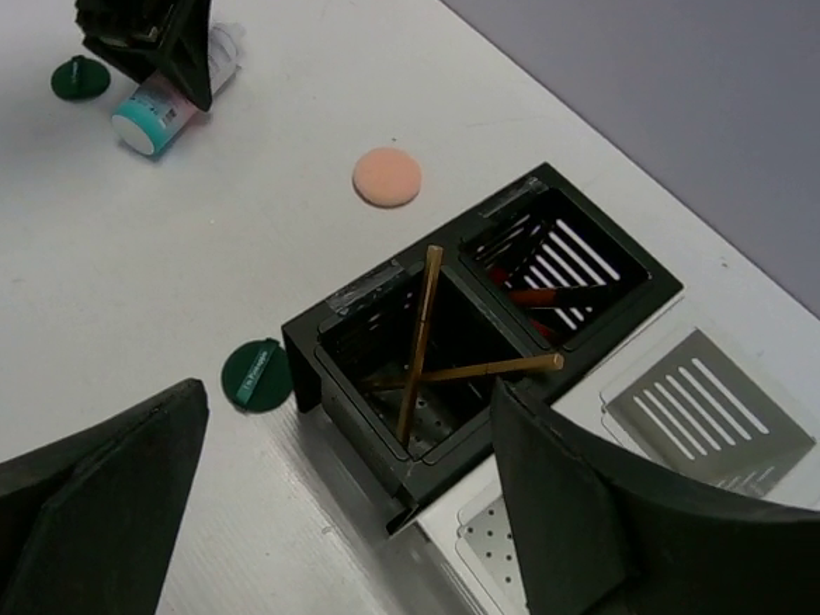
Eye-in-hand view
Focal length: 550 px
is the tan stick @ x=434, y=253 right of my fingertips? yes
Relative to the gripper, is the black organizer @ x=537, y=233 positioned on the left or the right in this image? right
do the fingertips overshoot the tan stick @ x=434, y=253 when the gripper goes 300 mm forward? yes
